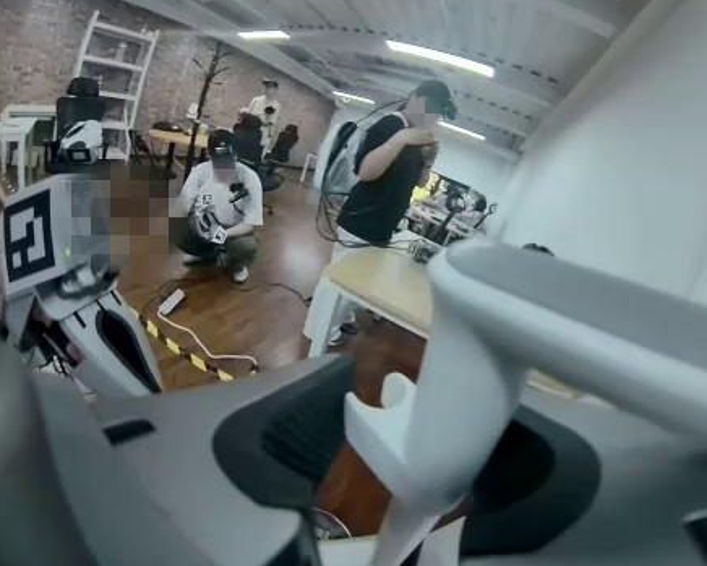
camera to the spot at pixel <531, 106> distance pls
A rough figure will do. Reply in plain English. 2.7m.
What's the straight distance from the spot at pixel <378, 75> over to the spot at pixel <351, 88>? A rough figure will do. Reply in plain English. 0.9m or so.
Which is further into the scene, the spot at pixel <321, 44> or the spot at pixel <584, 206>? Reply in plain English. That's the spot at pixel <321, 44>.
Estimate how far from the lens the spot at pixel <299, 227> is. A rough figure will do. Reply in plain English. 3.2m.
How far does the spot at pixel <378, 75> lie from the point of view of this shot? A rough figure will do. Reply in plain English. Looks like 3.7m.
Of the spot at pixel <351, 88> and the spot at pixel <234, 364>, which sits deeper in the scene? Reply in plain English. I'd go with the spot at pixel <351, 88>.
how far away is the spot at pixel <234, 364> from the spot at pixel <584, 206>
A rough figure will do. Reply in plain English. ~2.2m
